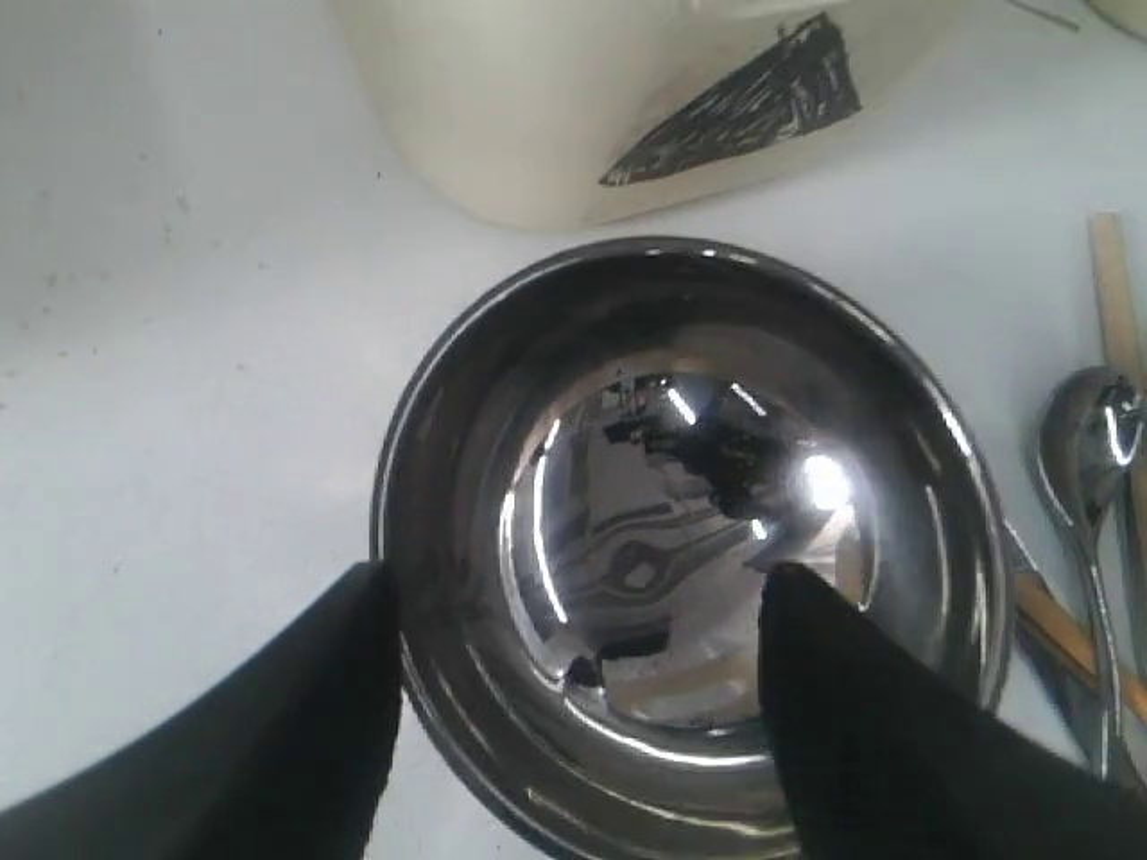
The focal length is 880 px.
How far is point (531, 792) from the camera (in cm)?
14.9
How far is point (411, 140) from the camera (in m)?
0.224
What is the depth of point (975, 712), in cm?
8.2
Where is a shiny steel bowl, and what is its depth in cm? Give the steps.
Location: (658, 420)
Opposite edges: (427, 729), (921, 367)
Size in the image = √((921 − 427)² + (729 − 367)²) = 612 px
Real size ≈ 11.2 cm
Depth = focal length × real size / size in the image = 880 × 11.2 / 612 = 16.1 cm
